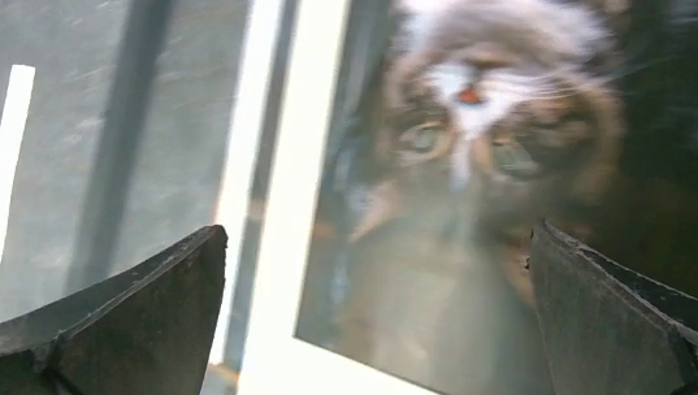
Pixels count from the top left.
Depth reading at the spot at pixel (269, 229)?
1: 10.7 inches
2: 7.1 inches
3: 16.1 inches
1
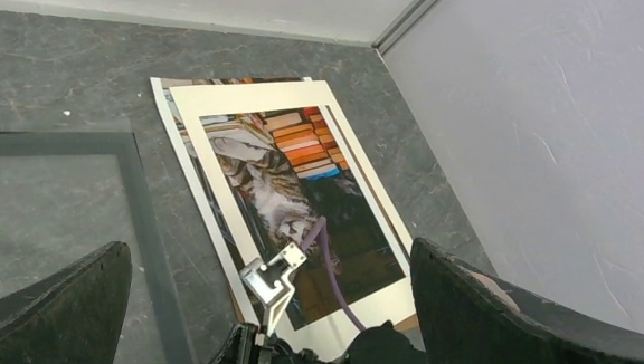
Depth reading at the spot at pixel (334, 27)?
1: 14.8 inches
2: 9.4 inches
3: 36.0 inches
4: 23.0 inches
3
